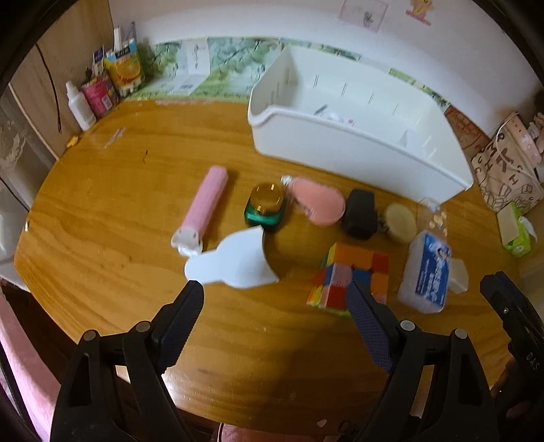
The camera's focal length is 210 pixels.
The gold cap @ (267, 195) measures 31 mm across.
From where the picture was taken, the colourful puzzle cube @ (344, 264) is about 158 mm away.
The direct distance between the white plastic bin @ (420, 148) and the gold cap @ (267, 195) works out to 245 mm.
